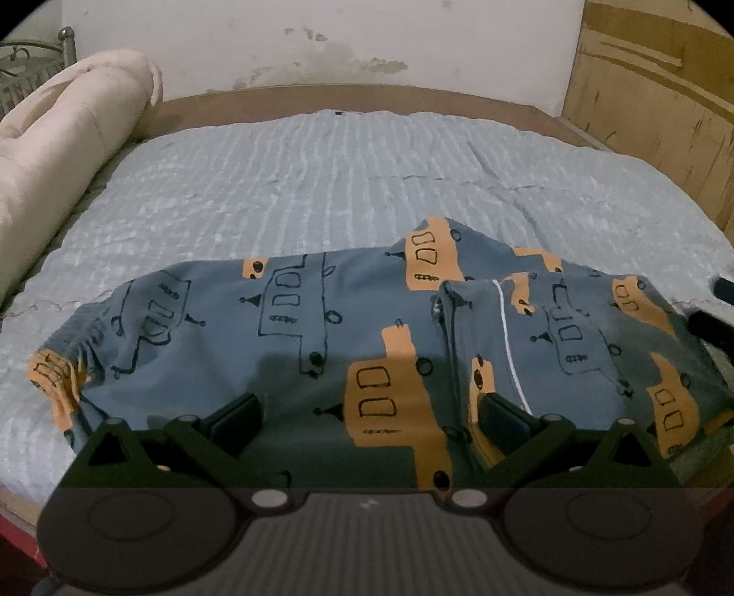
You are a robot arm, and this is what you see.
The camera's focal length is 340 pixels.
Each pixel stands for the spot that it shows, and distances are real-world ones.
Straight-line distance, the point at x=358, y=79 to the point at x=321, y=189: 1135 mm.
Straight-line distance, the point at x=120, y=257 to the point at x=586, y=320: 387 mm.
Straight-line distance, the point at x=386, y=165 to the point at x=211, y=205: 210 mm.
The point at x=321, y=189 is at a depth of 333 mm.
